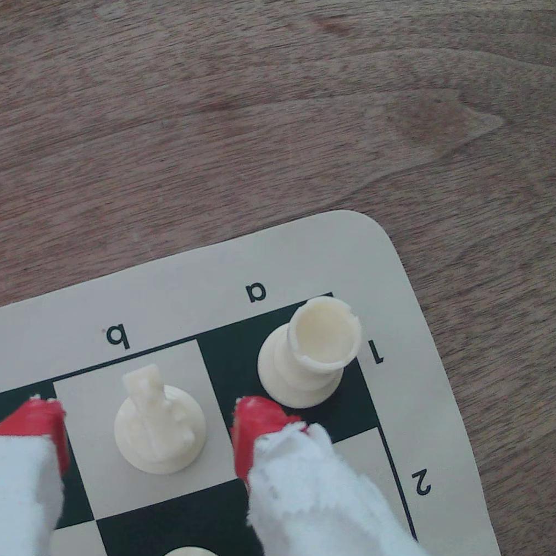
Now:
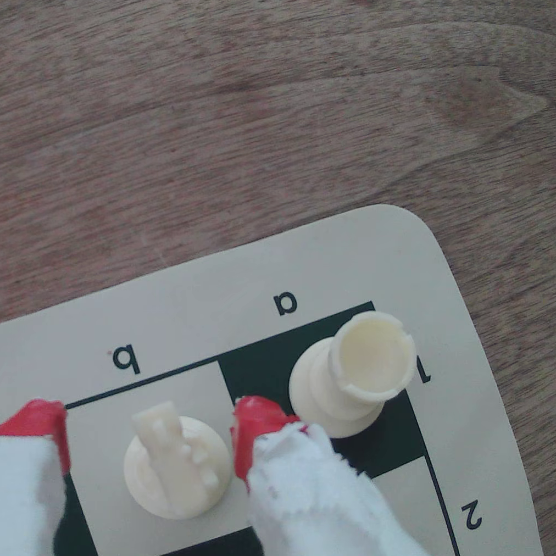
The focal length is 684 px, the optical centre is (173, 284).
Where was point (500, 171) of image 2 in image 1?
[453, 182]
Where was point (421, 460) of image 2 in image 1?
[374, 431]
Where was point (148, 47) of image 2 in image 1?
[142, 69]
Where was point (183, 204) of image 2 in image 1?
[170, 206]
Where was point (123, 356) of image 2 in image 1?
[115, 334]
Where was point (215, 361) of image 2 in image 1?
[194, 340]
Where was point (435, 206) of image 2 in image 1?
[391, 212]
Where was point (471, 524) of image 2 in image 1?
[420, 491]
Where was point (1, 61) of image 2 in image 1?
[13, 77]
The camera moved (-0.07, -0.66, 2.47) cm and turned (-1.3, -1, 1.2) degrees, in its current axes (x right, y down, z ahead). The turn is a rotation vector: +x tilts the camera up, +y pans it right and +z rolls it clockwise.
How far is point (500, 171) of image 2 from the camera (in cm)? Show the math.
Match in image 1: (453, 182)
Lens distortion: too large to triangulate
Depth ≈ 15.9 cm
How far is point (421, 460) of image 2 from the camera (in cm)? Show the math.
Match in image 1: (374, 431)
Lens distortion: too large to triangulate
Depth ≈ 13.7 cm
